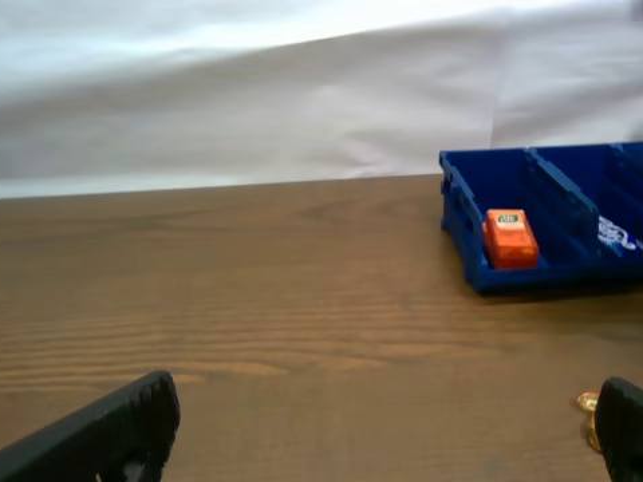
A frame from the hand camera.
Distance from the end of the fingers to the orange candy box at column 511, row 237, please.
(A) 0.682 meters
(B) 0.315 meters
B
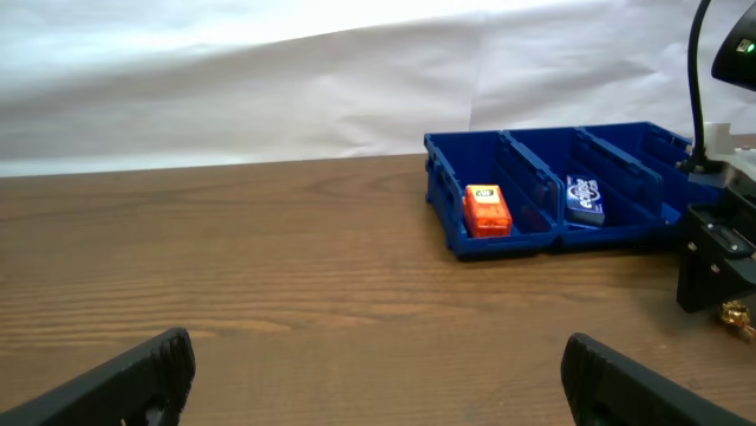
Distance from the end of the fingers to the orange candy, please.
(A) 1.166 meters
(B) 0.605 meters
(C) 0.314 meters
(D) 0.163 meters
C
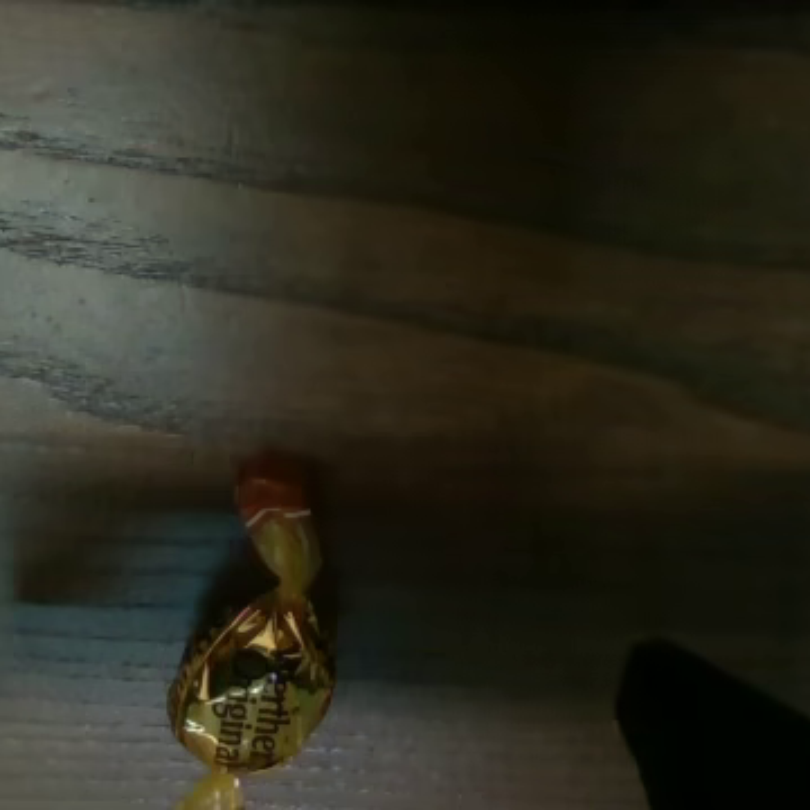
Distance from the end of the fingers to the gold-wrapped candy at column 255, row 671, please.
0.007 meters
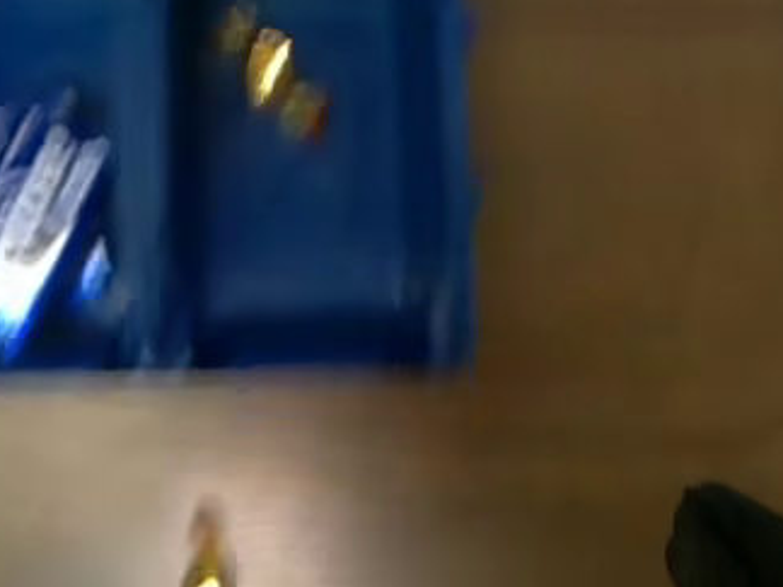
Distance from the end of the fingers to the gold-wrapped candy at column 271, row 66, please.
(A) 0.238 meters
(B) 0.386 meters
A
